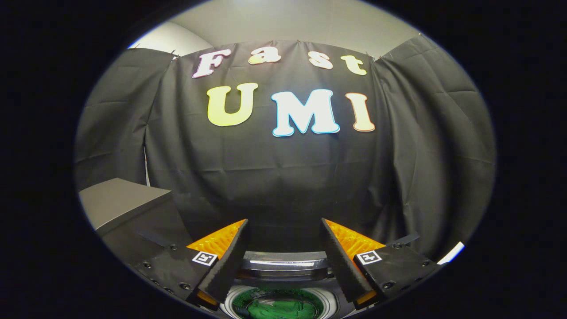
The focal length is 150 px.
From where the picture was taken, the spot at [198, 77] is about 0.68 m away.
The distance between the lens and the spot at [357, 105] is 0.75 m.
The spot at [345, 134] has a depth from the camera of 0.75 m.
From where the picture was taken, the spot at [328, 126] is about 0.74 m away.
